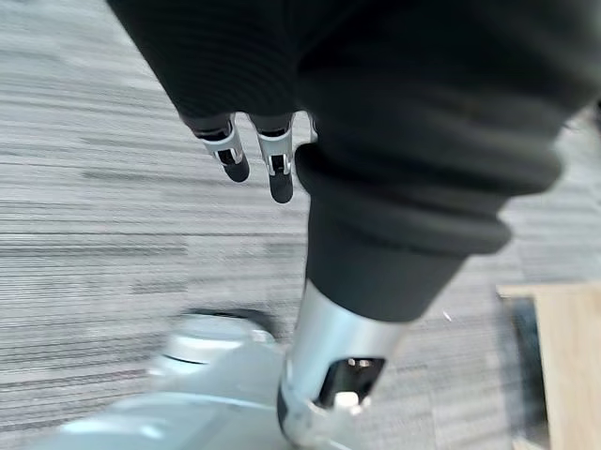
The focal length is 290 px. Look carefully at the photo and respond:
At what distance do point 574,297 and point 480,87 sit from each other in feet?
2.622

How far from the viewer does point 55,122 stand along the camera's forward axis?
56.8cm

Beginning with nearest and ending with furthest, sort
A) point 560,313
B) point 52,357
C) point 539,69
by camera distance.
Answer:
1. point 539,69
2. point 52,357
3. point 560,313

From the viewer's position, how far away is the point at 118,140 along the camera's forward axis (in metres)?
0.595

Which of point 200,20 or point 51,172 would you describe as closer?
point 200,20

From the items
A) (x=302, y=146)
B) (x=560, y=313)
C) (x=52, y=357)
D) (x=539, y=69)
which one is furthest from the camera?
(x=560, y=313)

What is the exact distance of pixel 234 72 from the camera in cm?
6.4

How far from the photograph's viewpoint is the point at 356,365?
0.235ft

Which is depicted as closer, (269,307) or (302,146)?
(302,146)

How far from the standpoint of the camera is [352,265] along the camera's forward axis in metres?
0.063

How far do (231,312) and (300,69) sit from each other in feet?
1.883

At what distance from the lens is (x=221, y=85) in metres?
0.068

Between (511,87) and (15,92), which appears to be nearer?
(511,87)

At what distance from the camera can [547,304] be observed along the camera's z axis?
67.1 cm

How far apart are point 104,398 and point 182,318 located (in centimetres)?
17.6

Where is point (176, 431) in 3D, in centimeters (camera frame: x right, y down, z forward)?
(-6.7, 9.7, 15.0)

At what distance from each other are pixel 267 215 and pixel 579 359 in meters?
0.714

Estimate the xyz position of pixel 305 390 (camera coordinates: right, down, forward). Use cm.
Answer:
(-0.1, 4.1, 8.2)

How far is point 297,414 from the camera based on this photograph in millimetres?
89

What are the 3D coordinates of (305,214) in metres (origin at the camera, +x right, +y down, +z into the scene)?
(-0.004, -0.064, 0.667)

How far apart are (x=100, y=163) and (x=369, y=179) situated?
2.245 ft

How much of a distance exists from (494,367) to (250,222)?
72.5 centimetres

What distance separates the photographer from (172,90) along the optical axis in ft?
0.249
